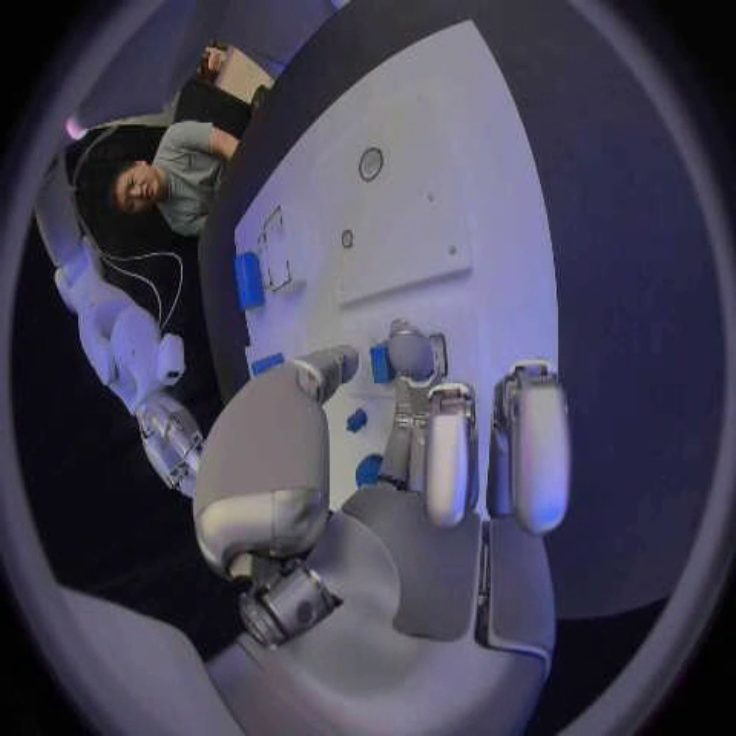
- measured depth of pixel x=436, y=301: 13 centimetres
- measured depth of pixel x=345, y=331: 18 centimetres
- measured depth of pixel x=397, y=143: 11 centimetres
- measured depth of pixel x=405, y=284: 13 centimetres
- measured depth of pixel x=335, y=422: 22 centimetres
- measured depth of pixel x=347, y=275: 16 centimetres
